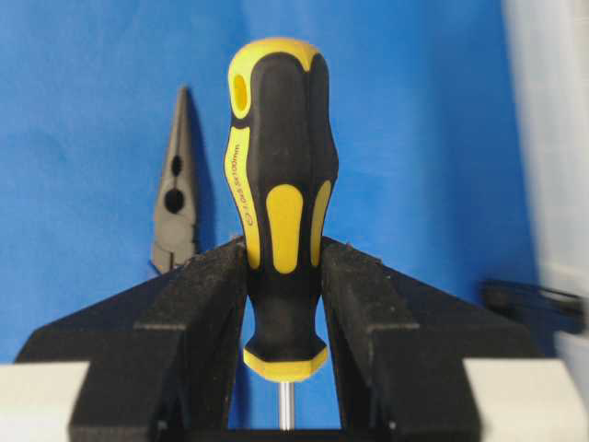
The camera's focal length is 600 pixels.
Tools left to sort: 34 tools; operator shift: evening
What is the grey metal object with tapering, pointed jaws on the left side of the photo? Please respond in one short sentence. It is a pair of pliers.
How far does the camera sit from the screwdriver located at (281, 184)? 12.5 cm
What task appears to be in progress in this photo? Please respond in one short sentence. The gripper appears to be picking up or holding a screwdriver.
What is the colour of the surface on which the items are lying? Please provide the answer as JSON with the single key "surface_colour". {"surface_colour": "blue"}
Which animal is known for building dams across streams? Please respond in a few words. The beaver
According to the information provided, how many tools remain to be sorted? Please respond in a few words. 34 tools
